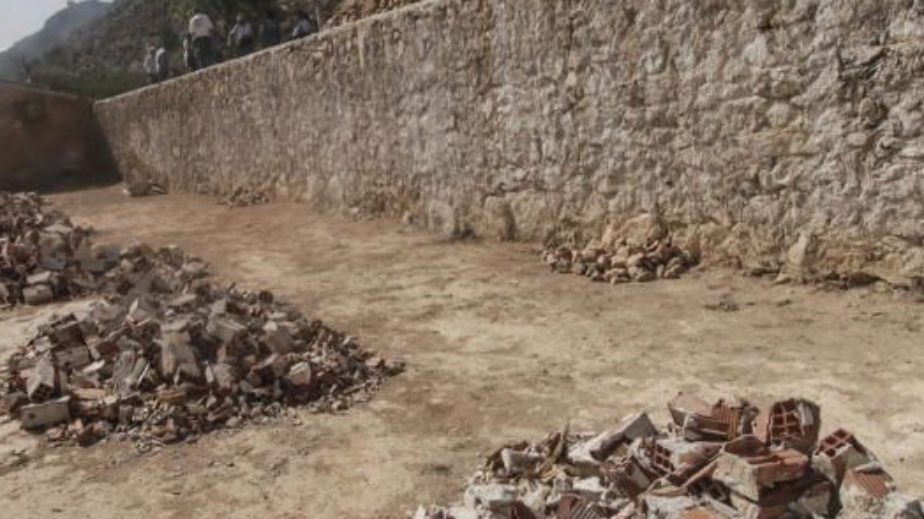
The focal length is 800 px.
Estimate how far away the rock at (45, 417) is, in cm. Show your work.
Endpoints: (19, 420), (71, 409)
True size ≈ 29.4 cm
Apparent size = √((71 - 19)² + (420 - 409)²) = 53 px
Distance from the camera = focal length × true size / apparent size = 800 × 29.4 / 53 = 443.8 cm
